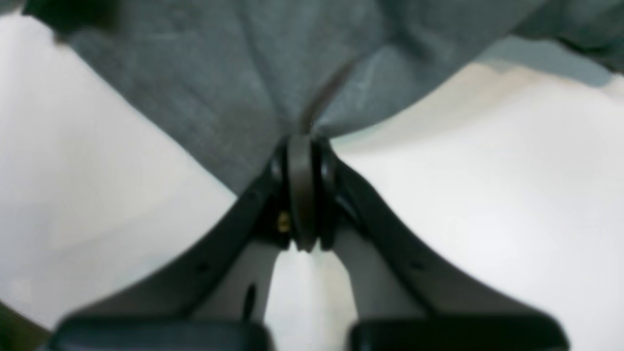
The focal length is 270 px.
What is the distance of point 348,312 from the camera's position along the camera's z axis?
0.13m

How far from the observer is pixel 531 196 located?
11.8 centimetres

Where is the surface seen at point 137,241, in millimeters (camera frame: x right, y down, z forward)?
(-86, 32, 130)

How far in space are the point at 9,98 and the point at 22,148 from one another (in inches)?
0.91

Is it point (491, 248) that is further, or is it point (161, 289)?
point (491, 248)

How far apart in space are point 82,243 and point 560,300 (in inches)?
9.15

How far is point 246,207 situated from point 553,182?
131 millimetres

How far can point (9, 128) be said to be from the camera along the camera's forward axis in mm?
123

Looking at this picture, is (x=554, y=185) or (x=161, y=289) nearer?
(x=161, y=289)

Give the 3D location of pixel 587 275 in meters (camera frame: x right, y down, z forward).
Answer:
(0.127, 0.046, 0.121)

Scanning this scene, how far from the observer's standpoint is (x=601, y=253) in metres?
0.12

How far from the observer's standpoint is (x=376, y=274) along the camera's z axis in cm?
6.7

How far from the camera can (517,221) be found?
11.9 cm

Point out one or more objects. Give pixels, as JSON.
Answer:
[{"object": "t-shirt", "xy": [234, 88]}]

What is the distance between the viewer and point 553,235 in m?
0.12

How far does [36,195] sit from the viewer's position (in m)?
0.13

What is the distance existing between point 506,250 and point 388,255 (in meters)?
0.09
